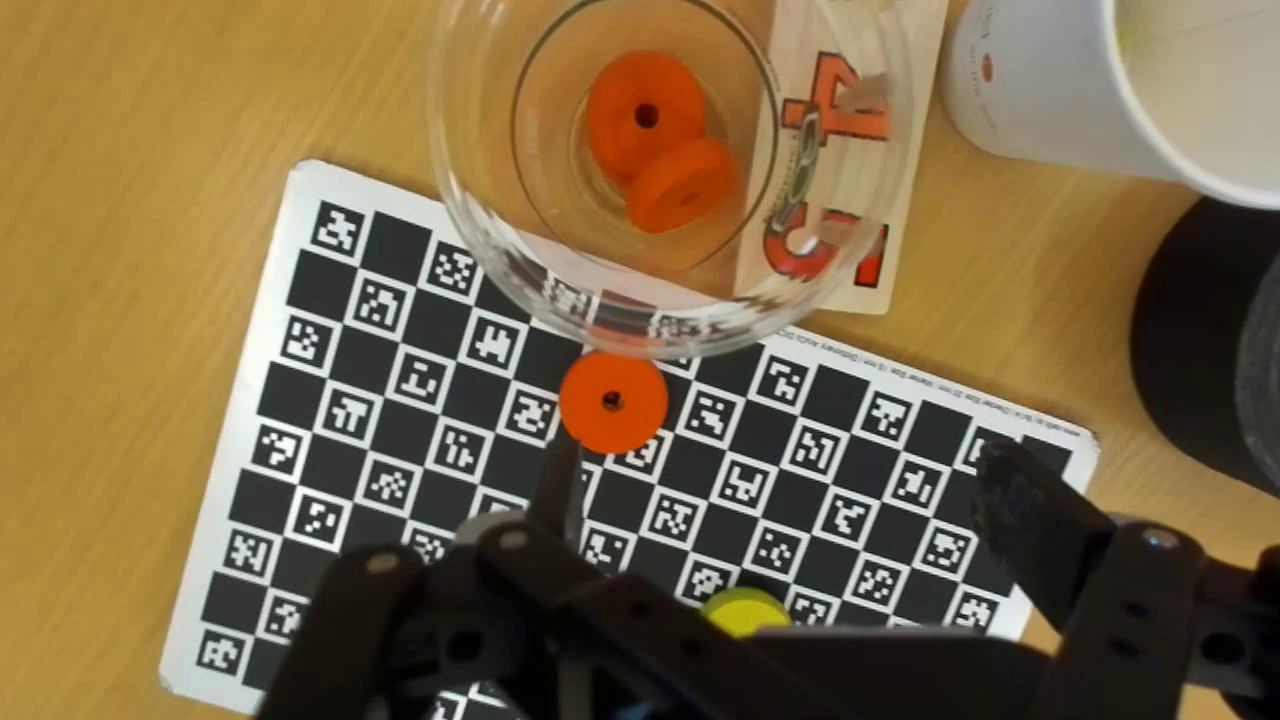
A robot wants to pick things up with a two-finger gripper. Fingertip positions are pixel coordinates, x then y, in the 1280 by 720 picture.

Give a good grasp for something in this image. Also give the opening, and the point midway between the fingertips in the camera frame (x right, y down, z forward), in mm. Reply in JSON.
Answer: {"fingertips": [[485, 300], [529, 255]], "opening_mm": 21, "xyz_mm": [-46, -29, 246]}

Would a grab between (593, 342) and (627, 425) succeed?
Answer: No

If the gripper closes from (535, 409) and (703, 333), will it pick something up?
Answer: No

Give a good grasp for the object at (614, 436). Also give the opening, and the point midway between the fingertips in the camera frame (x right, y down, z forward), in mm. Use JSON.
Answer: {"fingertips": [[528, 390], [724, 383]], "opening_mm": 68, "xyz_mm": [-6, 8, 253]}

